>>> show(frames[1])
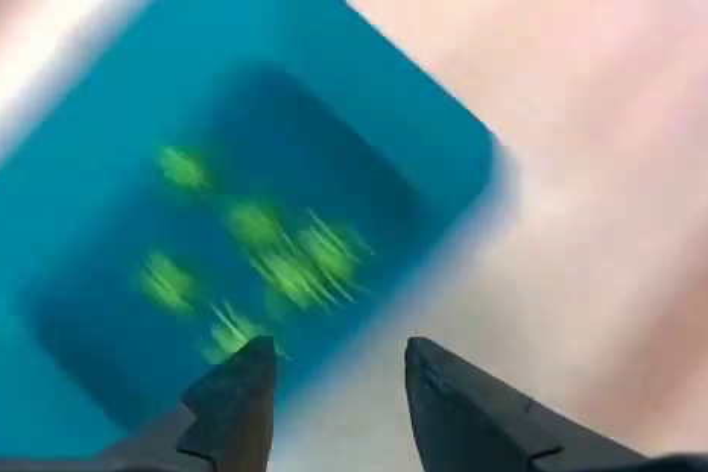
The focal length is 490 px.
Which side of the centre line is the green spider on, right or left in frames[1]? left
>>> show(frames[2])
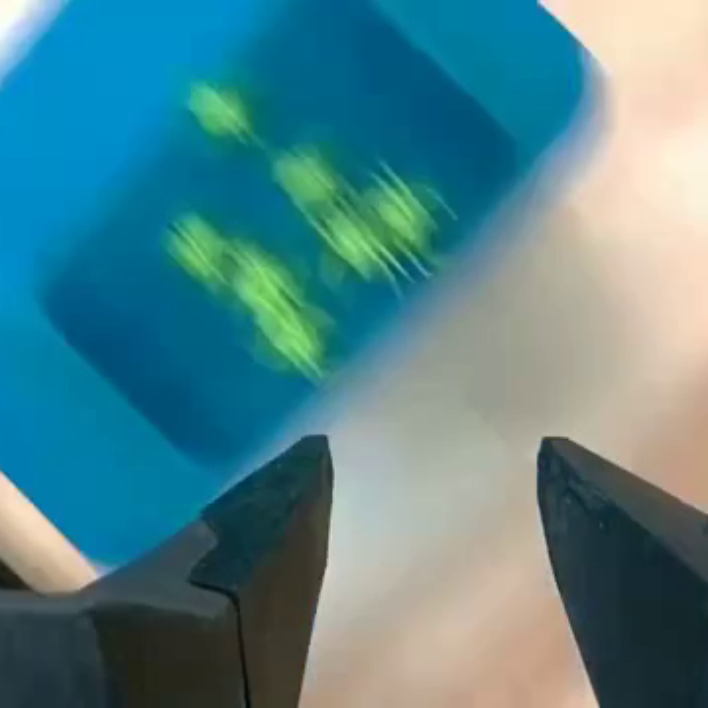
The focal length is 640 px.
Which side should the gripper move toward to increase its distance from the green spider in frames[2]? right
